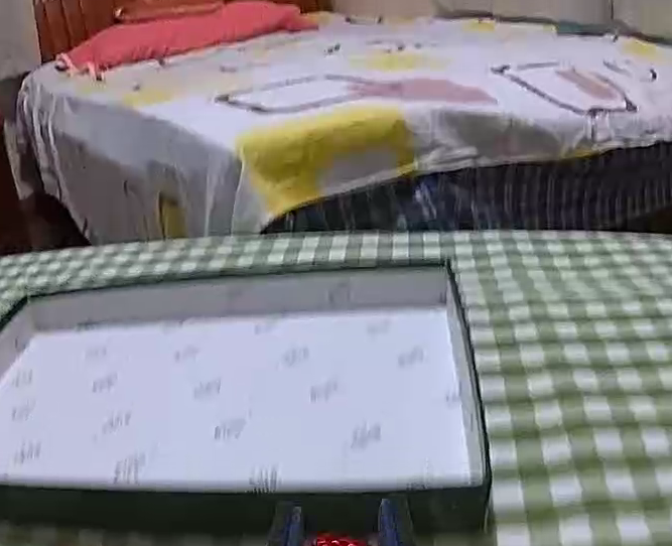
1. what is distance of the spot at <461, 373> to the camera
Approximately 34.1 cm.
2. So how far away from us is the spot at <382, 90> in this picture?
The camera is 85.8 cm from the spot at <382, 90>.
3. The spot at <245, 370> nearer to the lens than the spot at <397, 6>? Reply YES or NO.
YES
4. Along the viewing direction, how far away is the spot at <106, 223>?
That's 124.4 cm.
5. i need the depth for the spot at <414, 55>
Somewhere near 122.9 cm.
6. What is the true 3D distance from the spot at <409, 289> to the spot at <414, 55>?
approx 93.7 cm
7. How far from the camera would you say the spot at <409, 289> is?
About 42.4 cm from the camera.
